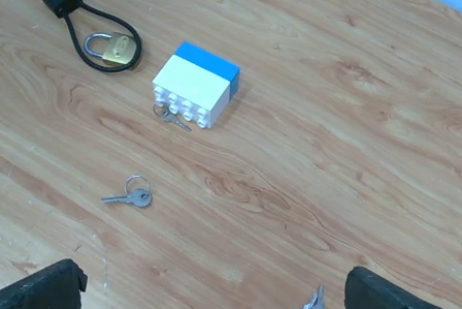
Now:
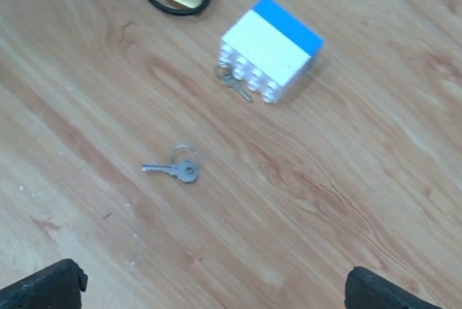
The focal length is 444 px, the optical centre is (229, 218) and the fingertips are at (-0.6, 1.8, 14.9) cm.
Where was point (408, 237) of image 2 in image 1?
[349, 217]
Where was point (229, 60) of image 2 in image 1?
[163, 99]
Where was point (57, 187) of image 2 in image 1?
[30, 232]
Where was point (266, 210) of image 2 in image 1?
[217, 218]
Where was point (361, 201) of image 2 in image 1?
[300, 194]
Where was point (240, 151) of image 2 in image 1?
[186, 172]
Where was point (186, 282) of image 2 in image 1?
[155, 293]
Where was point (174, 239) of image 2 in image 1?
[139, 257]
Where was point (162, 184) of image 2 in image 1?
[121, 212]
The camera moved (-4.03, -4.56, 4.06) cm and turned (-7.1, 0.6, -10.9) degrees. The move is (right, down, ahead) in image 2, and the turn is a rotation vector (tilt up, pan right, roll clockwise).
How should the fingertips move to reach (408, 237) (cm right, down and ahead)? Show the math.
Same point in image 1: (349, 217)
Lens distortion: small
Corrected for the turn = (349, 217) rotated by (7.1, -0.6, 10.9) degrees = (348, 185)
Shift in x = 348 − 408 = -60 px
Pixels from centre = 348 − 229 = 119 px
Depth = (focal length × move right − pixels from centre × move ahead) / shift = (444 × (-4.03) − 119 × 4.06) / (-60) = (-1789.32 − 483.14) / (-60) = -2272.46 / (-60) = 37.9 cm
Right of the camera ≈ 15.4 cm
Down from the camera ≈ 1.6 cm
From the fingertips = (right, down, depth) − fingertips = (15.4, 1.6, 37.9) − (-0.6, 1.8, 14.9) = (16.0, -0.2, 23.0) cm
If I closed now, would that point be between the fingertips? no
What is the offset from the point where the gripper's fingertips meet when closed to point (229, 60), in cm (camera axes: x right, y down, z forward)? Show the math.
Same point in image 1: (163, 99)
Lens distortion: small
Corrected for the turn = (163, 99) rotated by (7.1, -0.6, 10.9) degrees = (185, 26)
Shift in x = 185 − 229 = -44 px
Pixels from centre = 185 − 229 = -44 px
Depth = (focal length × move right − pixels from centre × move ahead) / shift = (444 × (-4.03) − (-44) × 4.06) / (-44) = (-1789.32 − (-178.64)) / (-44) = -1610.68 / (-44) = 36.6 cm
Right of the camera = (x − centre x) × depth / focal length = (229 − 229) × 36.6 / 444 = 0.0 cm
Down from the camera = (y − centre y) × depth / focal length = (60 − 218) × 36.6 / 444 = -13.0 cm
From the fingertips = (right, down, depth) − fingertips = (0.0, -13.0, 36.6) − (-0.6, 1.8, 14.9) = (0.6, -14.8, 21.7) cm
If I closed now, would that point be between the fingertips? no
